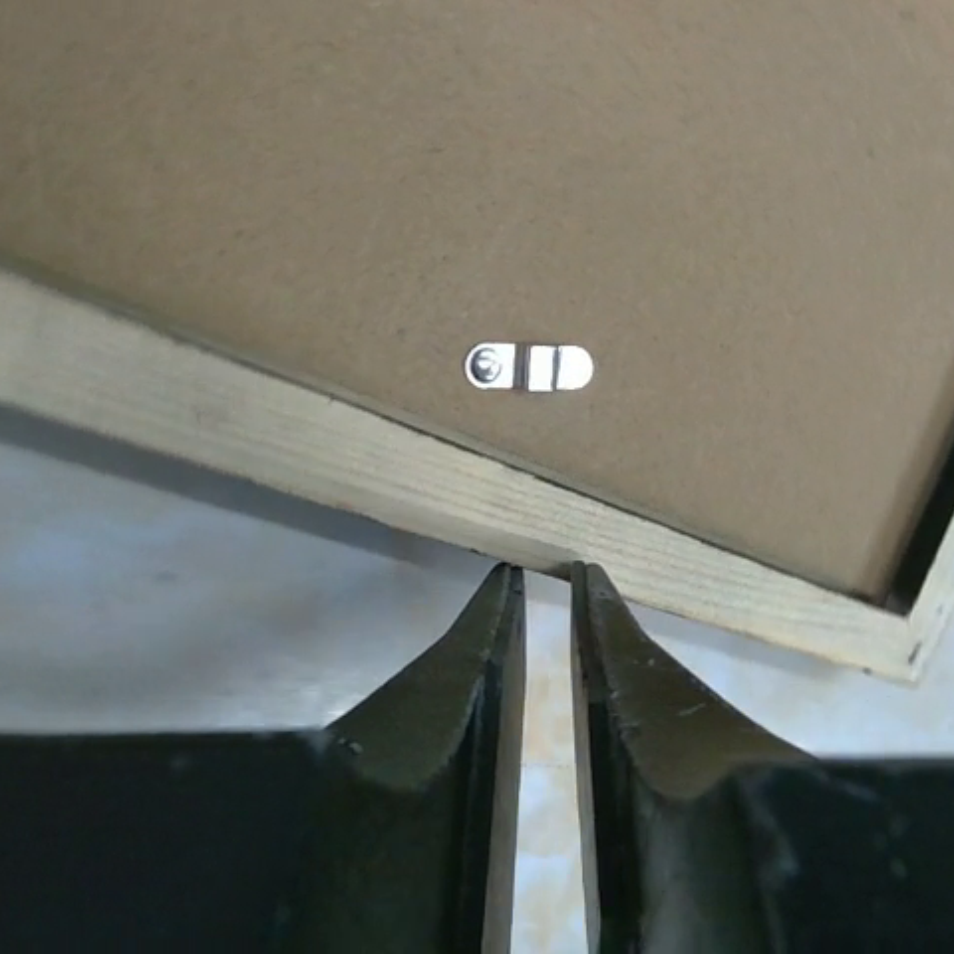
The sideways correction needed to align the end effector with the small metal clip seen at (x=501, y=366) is 8 millimeters left.
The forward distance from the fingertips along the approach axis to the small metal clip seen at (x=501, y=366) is 27 millimeters.
